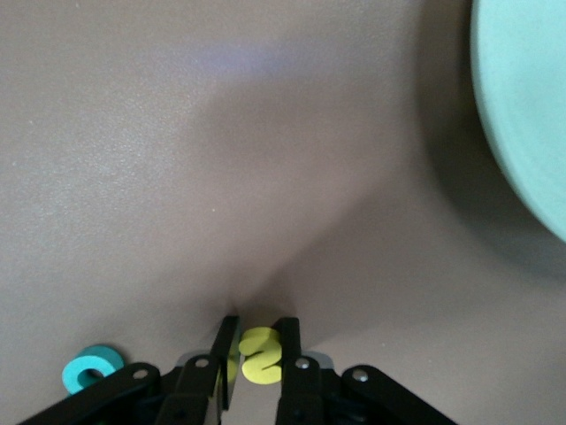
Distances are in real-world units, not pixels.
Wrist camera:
Give an estimate of the distance between the point at (227, 319) and the point at (404, 209). Roughly is fine.
Approx. 9 cm
Give an estimate of the distance between the point at (528, 93) and the point at (366, 118). Roughly is fine.
Approx. 6 cm
Give an estimate of the distance between the point at (81, 338) and the point at (407, 348). Roughly is fine.
Approx. 15 cm
